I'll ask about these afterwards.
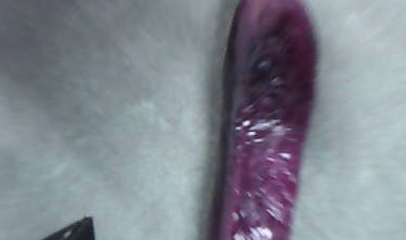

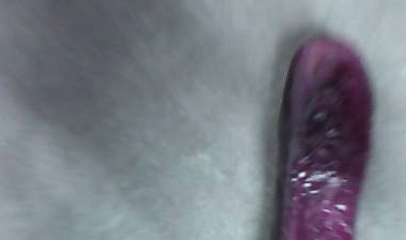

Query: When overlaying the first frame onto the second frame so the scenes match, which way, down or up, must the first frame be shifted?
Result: down
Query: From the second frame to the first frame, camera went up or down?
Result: down
